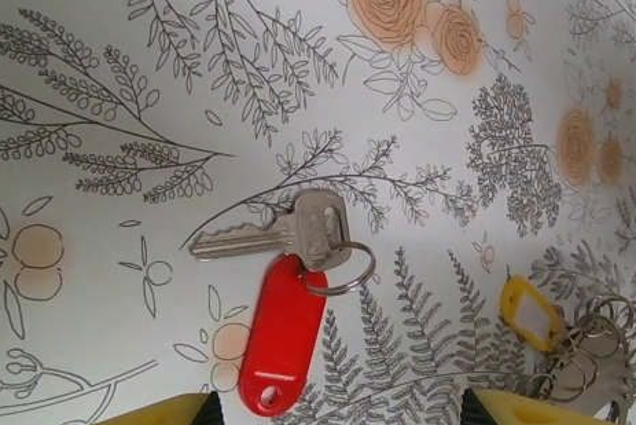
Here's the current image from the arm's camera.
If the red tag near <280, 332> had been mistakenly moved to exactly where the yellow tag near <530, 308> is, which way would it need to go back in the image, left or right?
left

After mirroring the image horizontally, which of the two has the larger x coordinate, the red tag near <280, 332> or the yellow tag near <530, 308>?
the red tag

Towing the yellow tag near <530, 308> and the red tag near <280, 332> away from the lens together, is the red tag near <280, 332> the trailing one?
yes

